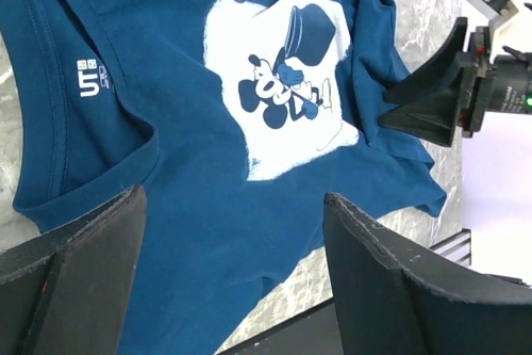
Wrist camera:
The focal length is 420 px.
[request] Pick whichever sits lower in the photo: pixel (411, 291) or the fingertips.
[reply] In the photo, pixel (411, 291) appears lower than the fingertips.
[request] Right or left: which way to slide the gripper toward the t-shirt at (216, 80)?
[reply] To bring the tool in line with the t-shirt at (216, 80), nudge it left.
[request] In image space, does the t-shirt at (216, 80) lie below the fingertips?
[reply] No.
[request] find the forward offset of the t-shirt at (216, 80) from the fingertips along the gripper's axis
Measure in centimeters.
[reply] For the fingertips to be even with the t-shirt at (216, 80), the arm must advance 16.8 cm.
